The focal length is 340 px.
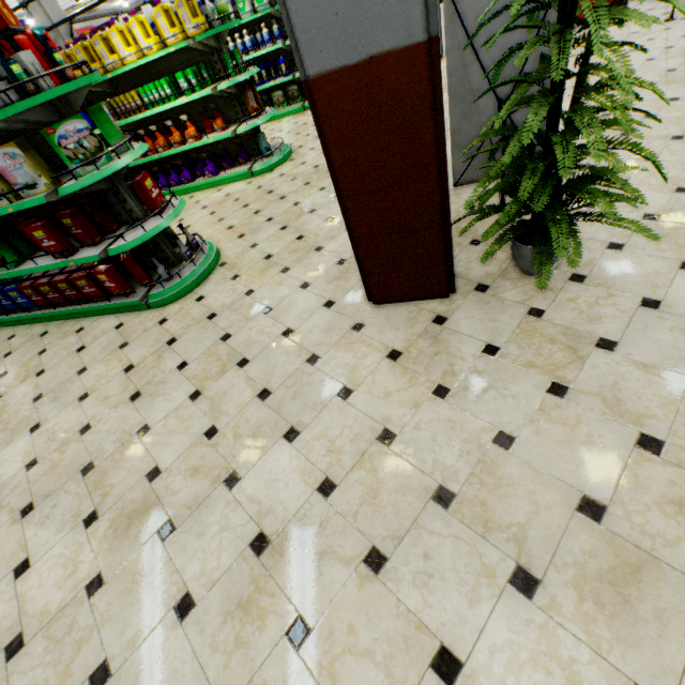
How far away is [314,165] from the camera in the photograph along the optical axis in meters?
5.61

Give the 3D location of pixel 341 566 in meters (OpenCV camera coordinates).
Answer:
(0.00, 1.07, 1.63)

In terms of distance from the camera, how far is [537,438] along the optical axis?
69.7 inches

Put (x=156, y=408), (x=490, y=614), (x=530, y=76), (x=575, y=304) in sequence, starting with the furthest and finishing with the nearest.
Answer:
(x=156, y=408), (x=575, y=304), (x=530, y=76), (x=490, y=614)

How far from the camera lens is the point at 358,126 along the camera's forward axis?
6.15 ft

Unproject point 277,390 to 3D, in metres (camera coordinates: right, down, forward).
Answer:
(-0.47, 0.35, 2.50)

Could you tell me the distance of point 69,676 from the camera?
1.64 metres

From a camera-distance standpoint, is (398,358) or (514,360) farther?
(398,358)

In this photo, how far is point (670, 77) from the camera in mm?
4113

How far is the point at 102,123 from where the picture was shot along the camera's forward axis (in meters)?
3.13

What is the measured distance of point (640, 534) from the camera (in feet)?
4.60

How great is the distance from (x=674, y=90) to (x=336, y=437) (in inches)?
213

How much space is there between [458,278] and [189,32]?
539cm

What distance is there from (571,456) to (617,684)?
810 millimetres

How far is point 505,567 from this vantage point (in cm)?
145

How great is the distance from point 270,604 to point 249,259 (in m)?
3.34

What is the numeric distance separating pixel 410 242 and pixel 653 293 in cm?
155

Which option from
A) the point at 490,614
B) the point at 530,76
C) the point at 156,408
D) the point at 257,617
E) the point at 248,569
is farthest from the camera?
the point at 156,408

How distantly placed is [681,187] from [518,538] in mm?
3119

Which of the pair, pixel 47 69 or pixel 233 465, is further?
pixel 47 69

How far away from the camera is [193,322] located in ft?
11.3

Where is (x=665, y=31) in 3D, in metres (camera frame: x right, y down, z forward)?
(4.91, -4.73, 5.21)

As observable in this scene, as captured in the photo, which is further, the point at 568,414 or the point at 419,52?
the point at 568,414
